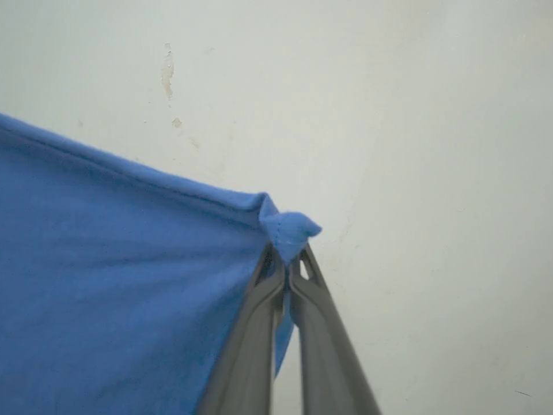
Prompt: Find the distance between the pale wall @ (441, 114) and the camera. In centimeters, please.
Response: 44.9 cm

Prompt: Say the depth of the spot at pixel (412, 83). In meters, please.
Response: 0.448 m

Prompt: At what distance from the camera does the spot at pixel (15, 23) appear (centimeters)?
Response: 49.2 cm

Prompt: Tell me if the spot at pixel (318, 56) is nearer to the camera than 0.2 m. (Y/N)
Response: N

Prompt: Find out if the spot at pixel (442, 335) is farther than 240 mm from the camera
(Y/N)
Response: Y

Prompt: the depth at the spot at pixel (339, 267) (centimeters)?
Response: 50.1 cm

